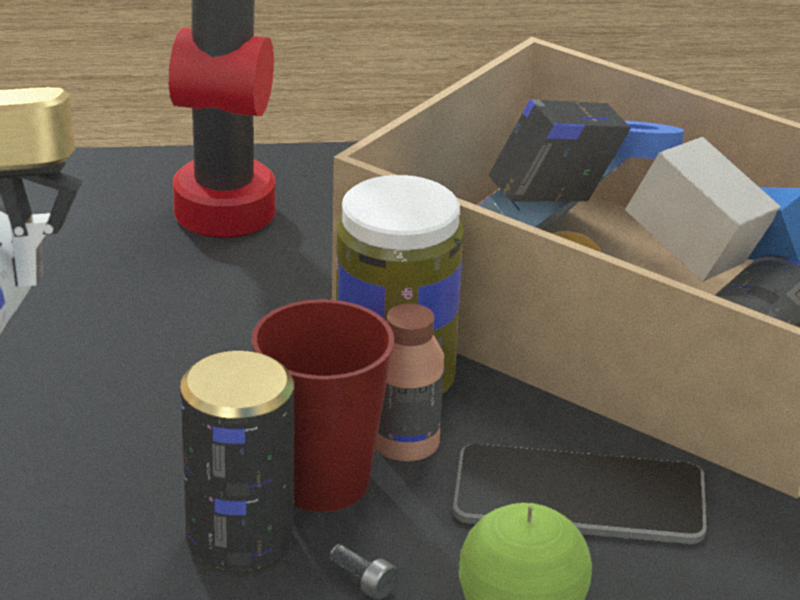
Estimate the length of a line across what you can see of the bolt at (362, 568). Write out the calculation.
Physical span ≈ 4.4 cm
Endpoints: (332, 549), (392, 587)
Span in the image = √((392 - 332)² + (587 - 549)²) = 71 px
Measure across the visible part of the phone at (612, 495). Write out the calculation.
Physical span ≈ 15.8 cm
Endpoints: (456, 482), (704, 504)
Span in the image = √((704 - 456)² + (504 - 482)²) = 249 px
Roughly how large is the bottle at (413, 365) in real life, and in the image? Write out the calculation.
Physical span ≈ 10.6 cm
Endpoints: (405, 460), (419, 305)
Span in the image = √((419 - 405)² + (460 - 305)²) = 156 px
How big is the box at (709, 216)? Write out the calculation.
Physical span ≈ 9.4 cm
Endpoints: (652, 164), (750, 252)
Span in the image = √((750 - 652)² + (252 - 164)²) = 132 px
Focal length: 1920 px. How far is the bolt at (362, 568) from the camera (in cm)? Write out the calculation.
Depth = focal length × physical span / span in the image = 1920 × 4.4 / 71 = 119.0 cm
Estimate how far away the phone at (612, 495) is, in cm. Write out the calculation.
Depth = focal length × physical span / span in the image = 1920 × 15.8 / 249 = 121.8 cm
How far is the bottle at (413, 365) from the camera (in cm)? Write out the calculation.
Depth = focal length × physical span / span in the image = 1920 × 10.6 / 156 = 130.5 cm
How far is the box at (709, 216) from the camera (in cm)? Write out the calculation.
Depth = focal length × physical span / span in the image = 1920 × 9.4 / 132 = 136.7 cm
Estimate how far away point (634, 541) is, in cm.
120.1
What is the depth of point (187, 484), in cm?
114.8
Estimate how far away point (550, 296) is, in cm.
129.6
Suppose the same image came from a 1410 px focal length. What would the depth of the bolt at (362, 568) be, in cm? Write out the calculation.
Depth = focal length × physical span / span in the image = 1410 × 4.4 / 71 = 87.4 cm
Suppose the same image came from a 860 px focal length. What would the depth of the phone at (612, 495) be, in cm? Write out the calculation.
Depth = focal length × physical span / span in the image = 860 × 15.8 / 249 = 54.6 cm
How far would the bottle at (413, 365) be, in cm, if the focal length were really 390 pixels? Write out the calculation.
Depth = focal length × physical span / span in the image = 390 × 10.6 / 156 = 26.5 cm
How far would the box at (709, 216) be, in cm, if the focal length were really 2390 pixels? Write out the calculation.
Depth = focal length × physical span / span in the image = 2390 × 9.4 / 132 = 170.2 cm
